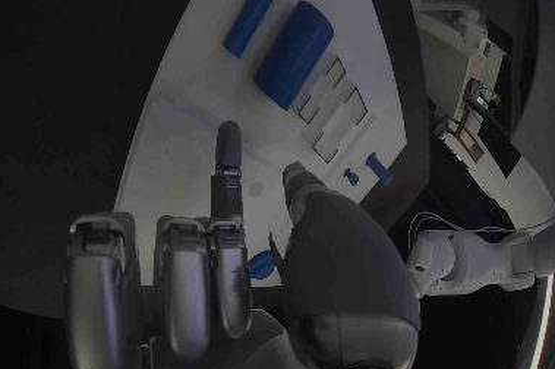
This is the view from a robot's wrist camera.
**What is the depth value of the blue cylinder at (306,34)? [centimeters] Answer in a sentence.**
The distance between the lens and the blue cylinder at (306,34) is 11.1 cm.

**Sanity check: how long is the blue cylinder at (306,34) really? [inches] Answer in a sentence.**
The object referred to as the blue cylinder at (306,34) is roughly 2.4 in long.

